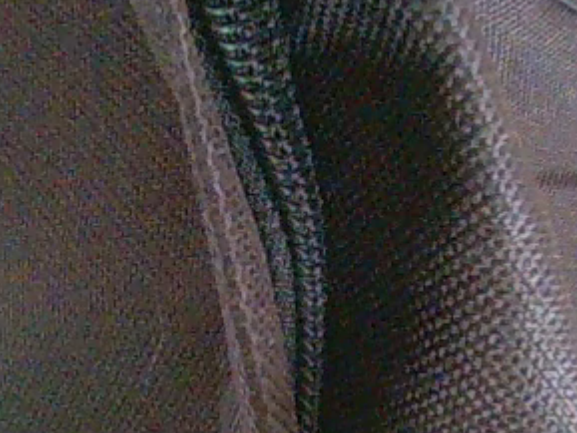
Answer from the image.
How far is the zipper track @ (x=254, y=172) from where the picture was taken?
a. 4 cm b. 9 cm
b
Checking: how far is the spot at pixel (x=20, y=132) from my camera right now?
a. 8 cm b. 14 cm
b
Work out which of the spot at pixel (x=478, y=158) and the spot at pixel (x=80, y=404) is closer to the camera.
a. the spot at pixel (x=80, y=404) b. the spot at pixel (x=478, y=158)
b
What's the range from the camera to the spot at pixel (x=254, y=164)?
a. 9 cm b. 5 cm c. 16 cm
a
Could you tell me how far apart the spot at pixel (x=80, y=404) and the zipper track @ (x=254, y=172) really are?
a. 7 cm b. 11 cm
a
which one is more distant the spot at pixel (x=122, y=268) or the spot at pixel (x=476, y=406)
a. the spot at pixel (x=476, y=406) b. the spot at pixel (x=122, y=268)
b
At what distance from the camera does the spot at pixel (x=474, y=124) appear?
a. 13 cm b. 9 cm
b
